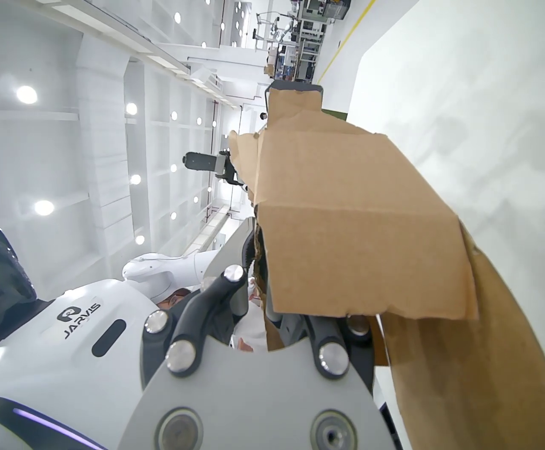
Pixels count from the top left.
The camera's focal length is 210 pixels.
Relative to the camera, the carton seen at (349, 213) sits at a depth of 7.4 centimeters.
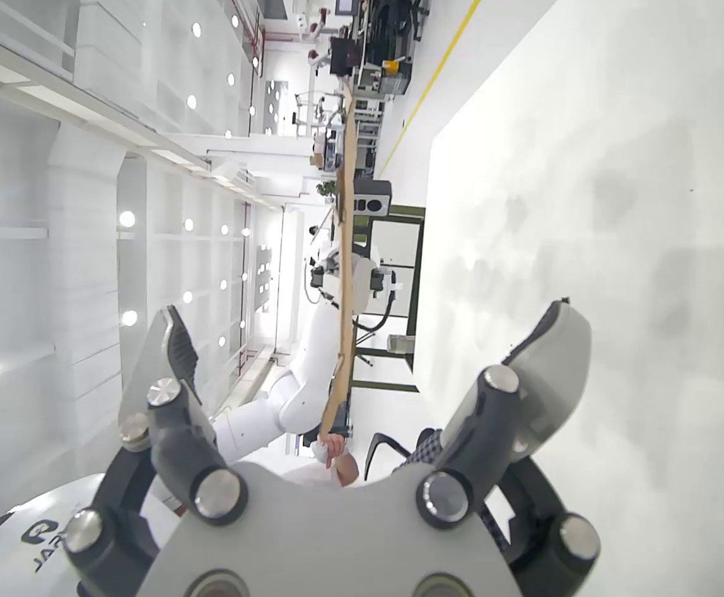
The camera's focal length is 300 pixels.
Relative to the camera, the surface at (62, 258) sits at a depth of 316.9 centimeters.
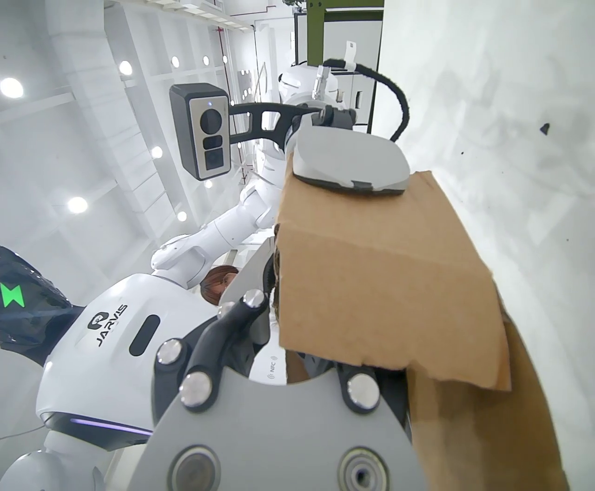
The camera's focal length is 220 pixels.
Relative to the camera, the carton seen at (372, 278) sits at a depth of 7.2 centimeters.
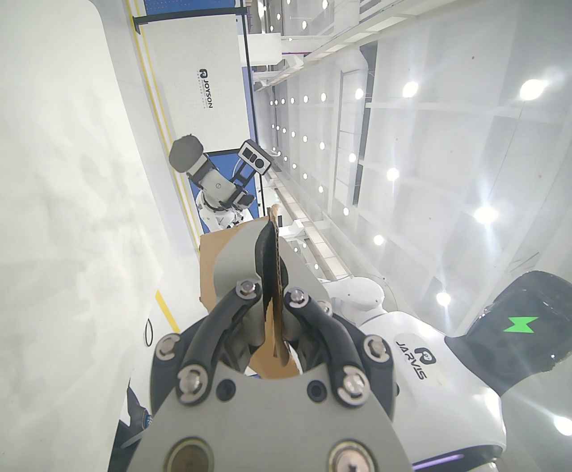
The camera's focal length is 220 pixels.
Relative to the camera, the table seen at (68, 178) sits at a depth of 28.5 centimeters.
